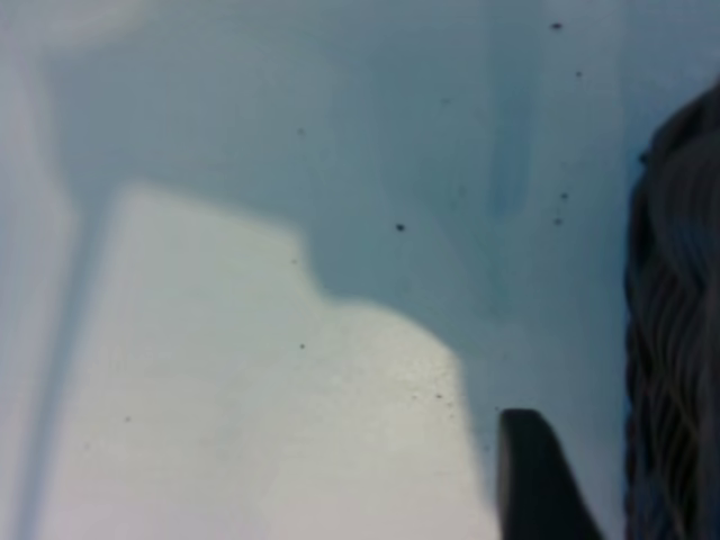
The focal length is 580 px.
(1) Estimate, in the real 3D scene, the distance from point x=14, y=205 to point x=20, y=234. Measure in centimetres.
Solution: About 1.0 centimetres.
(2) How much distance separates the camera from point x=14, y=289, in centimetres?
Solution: About 19.7 centimetres.
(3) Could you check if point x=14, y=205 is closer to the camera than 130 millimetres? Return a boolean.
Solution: False
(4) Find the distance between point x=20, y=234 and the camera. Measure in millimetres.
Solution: About 189 millimetres.
